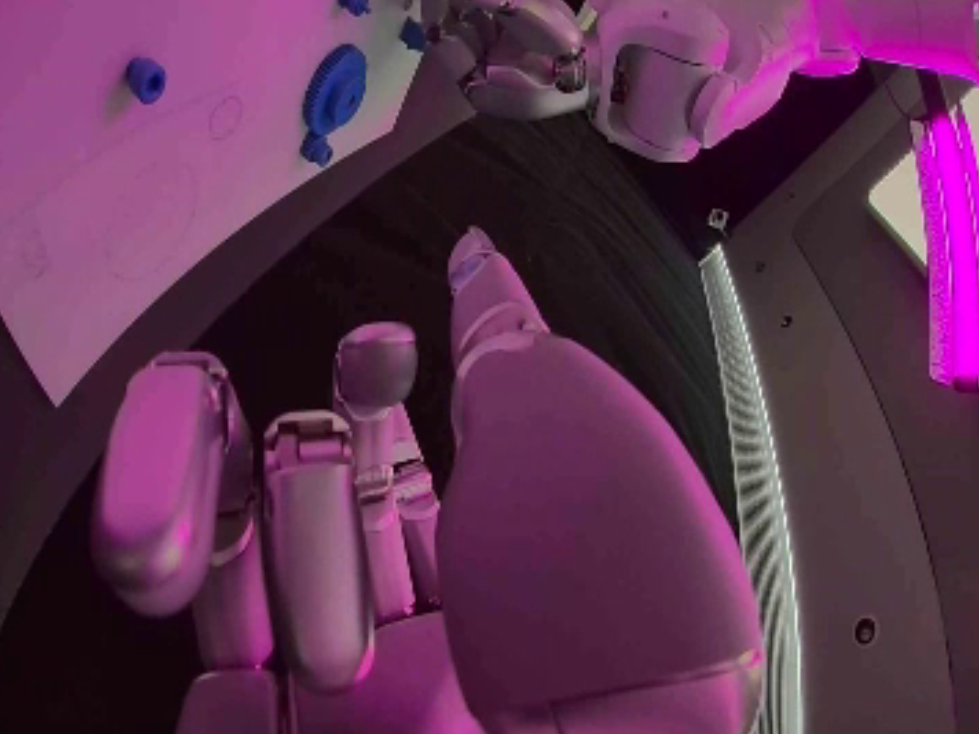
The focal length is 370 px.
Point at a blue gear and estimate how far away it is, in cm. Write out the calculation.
Position in the image: (336, 89)
Edges: (317, 130), (356, 51)
Size in pixels = sqrt((356 - 317)^2 + (130 - 51)^2) = 88 px
Actual size: about 5.5 cm
Distance from the camera = focal length * actual size / size in pixels = 370 * 5.5 / 88 = 23.1 cm
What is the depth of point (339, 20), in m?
0.189
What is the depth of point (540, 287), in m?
1.257
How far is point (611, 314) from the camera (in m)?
1.474
